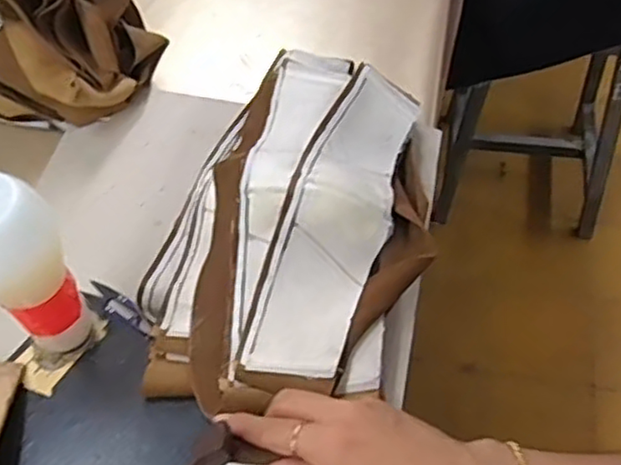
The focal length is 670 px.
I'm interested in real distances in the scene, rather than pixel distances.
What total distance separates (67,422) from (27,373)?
0.174ft

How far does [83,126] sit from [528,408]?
0.921 m

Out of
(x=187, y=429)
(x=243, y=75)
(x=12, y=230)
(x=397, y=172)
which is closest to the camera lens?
(x=12, y=230)

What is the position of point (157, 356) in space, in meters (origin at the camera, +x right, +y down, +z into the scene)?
(-0.119, 0.097, 0.523)

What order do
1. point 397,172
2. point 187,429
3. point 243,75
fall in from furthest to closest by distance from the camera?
1. point 243,75
2. point 397,172
3. point 187,429

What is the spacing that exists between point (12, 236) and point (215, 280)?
0.178m

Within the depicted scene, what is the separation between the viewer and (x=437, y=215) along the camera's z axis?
146.2 centimetres

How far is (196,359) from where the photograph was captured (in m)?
0.518

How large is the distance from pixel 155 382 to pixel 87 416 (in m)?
0.059

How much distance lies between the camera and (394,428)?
37.6cm

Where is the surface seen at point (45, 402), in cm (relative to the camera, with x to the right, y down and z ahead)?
(-20.4, 13.2, 51.9)

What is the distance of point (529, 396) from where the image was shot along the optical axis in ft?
4.026

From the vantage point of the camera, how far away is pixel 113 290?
1.964 feet

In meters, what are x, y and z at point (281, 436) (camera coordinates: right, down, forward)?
(-0.017, 0.118, 0.387)

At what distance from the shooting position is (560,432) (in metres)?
1.188

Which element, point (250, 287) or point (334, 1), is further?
point (334, 1)

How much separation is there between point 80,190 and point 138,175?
0.058 m

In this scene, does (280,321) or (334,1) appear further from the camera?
(334,1)

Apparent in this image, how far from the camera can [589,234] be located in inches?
55.88

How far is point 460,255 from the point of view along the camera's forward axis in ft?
4.784

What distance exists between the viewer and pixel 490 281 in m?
1.437

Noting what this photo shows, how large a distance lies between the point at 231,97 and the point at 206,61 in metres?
0.067

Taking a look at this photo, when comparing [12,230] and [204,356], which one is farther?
[204,356]
